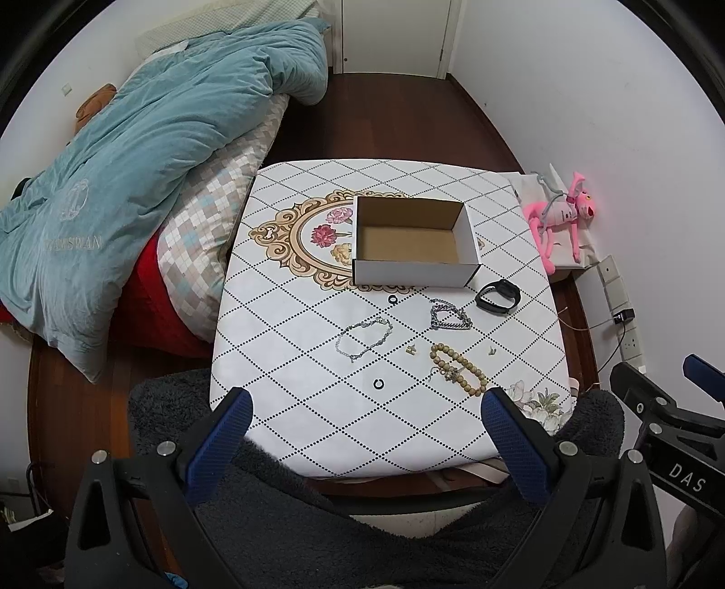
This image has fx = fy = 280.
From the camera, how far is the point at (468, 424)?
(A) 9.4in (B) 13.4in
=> B
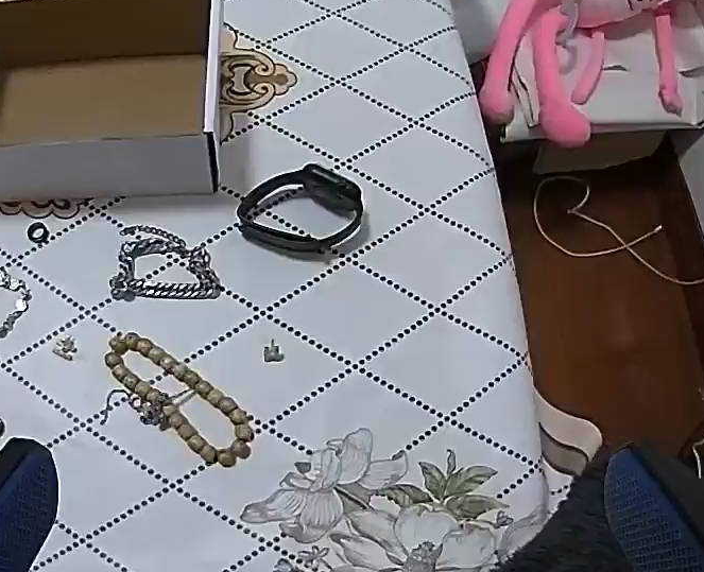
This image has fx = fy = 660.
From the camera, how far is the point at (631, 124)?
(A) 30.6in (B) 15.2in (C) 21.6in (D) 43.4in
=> A
